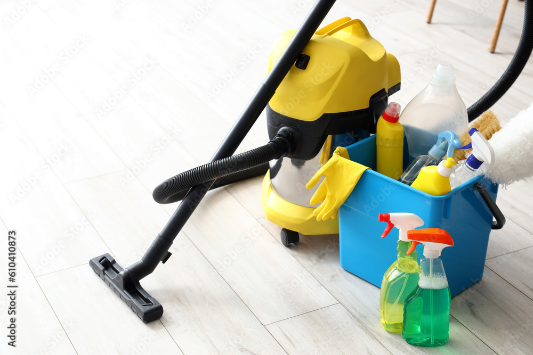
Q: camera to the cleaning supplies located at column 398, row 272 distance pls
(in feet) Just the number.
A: 5.8
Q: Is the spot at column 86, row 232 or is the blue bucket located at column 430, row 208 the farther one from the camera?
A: spot at column 86, row 232
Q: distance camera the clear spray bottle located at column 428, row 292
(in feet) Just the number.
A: 5.7
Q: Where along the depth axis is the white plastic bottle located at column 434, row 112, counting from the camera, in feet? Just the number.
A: 6.3
